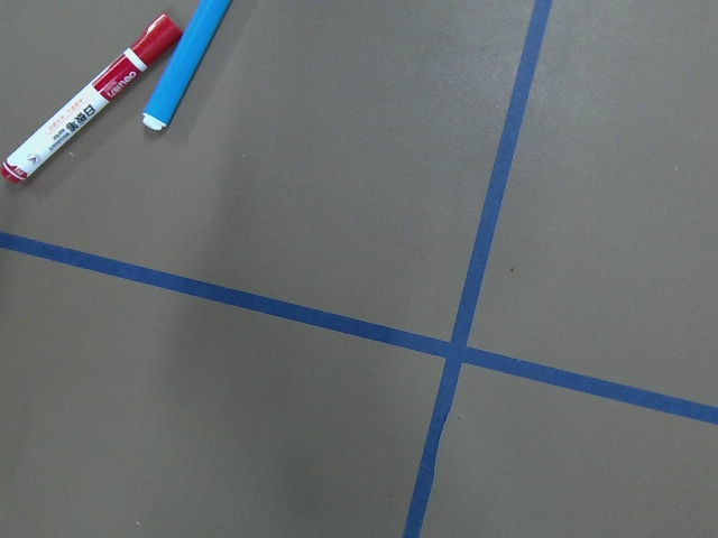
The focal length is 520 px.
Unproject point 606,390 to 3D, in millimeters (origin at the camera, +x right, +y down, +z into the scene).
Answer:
(149, 74, 311)

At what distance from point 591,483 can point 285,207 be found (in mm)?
251

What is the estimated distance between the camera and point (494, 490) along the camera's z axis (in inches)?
12.37

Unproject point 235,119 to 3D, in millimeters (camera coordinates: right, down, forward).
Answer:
(-78, -94, 328)

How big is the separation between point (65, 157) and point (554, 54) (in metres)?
0.316

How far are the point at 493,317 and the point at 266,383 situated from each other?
0.479 ft

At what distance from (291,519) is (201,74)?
286 millimetres

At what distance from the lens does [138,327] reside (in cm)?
32.8

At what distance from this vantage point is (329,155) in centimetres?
32.4

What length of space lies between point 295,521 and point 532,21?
1.122 ft

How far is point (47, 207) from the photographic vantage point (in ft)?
1.094

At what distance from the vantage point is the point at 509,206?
317 mm

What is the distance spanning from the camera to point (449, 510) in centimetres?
31.5

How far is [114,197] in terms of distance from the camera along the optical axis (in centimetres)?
33.1

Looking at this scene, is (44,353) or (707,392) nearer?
(707,392)

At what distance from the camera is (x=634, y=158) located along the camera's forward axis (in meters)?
0.313

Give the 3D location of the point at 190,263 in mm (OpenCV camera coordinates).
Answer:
(-107, -2, 327)

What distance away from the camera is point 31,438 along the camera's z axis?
0.331 m

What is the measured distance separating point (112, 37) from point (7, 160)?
0.103 meters
